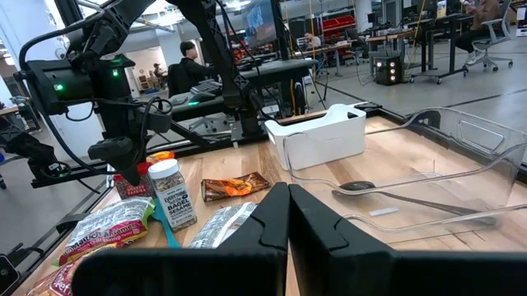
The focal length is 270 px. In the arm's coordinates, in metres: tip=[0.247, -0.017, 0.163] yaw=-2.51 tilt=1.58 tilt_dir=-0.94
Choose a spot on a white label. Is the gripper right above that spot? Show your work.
White label: pixel (174, 197)
Going straight down, the gripper lands: below the image
Error right in the image ≈ -0.177 m
Error up in the image ≈ 0.272 m
Image right, in the arm's axes = (cos(yaw), sin(yaw)) = (cos(-2.51), sin(-2.51)) = (-0.807, -0.590)
Image up, in the arm's axes = (-sin(yaw), cos(yaw)) = (0.590, -0.807)
Move = error right × image right + error up × image up = -0.177 × (-0.807, -0.590) + 0.272 × (0.590, -0.807) = (0.303, -0.115) m
New position = tip + move = (0.247, -0.017) + (0.303, -0.115) = (0.550, -0.132) m
Length of the move = √(0.303² + (-0.115)²) = 0.324 m
Lined up (within 0.02 m)? 0.324 ≥ 0.02, so no
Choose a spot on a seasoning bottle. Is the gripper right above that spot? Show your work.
Seasoning bottle: pixel (167, 179)
Going straight down, the gripper lands: below the image
Error right in the image ≈ -0.177 m
Error up in the image ≈ 0.268 m
Image right, in the arm's axes = (cos(yaw), sin(yaw)) = (cos(-2.51), sin(-2.51)) = (-0.807, -0.590)
Image up, in the arm's axes = (-sin(yaw), cos(yaw)) = (0.590, -0.807)
Move = error right × image right + error up × image up = -0.177 × (-0.807, -0.590) + 0.268 × (0.590, -0.807) = (0.301, -0.112) m
New position = tip + move = (0.247, -0.017) + (0.301, -0.112) = (0.548, -0.129) m
Length of the move = √(0.301² + (-0.112)²) = 0.321 m
Lined up (within 0.02 m)? 0.321 ≥ 0.02, so no
